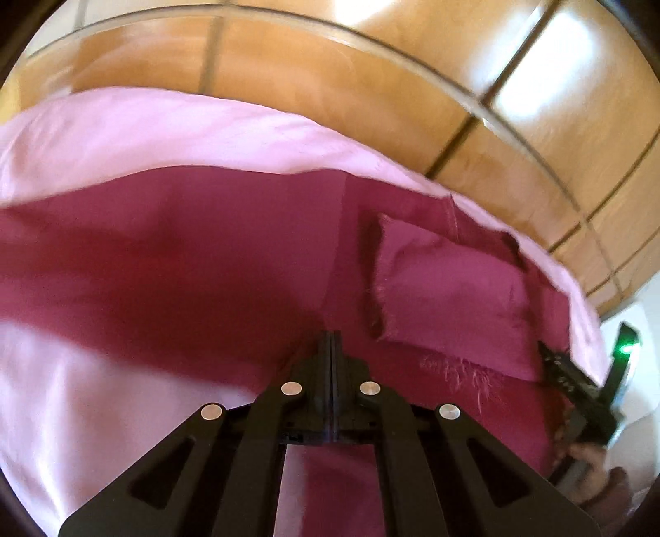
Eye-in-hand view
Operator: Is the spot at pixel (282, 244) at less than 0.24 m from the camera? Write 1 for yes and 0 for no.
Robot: 1
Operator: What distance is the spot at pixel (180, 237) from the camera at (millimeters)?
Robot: 131 mm from the camera.
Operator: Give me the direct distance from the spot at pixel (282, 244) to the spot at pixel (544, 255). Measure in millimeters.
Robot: Estimated: 577 mm.
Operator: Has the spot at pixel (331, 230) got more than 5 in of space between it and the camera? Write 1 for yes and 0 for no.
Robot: 1
